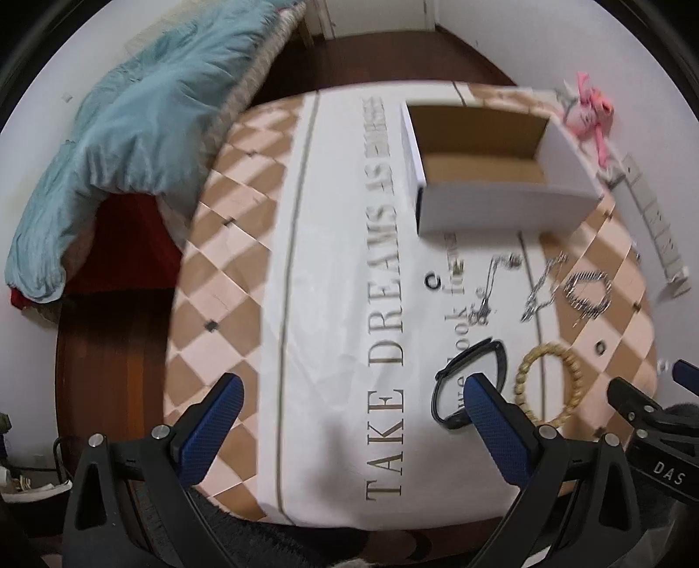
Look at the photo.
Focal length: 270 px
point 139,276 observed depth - 20.6 inches
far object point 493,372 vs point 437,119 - point 437,119
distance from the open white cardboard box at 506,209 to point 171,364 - 14.0 inches
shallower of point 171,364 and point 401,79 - point 171,364
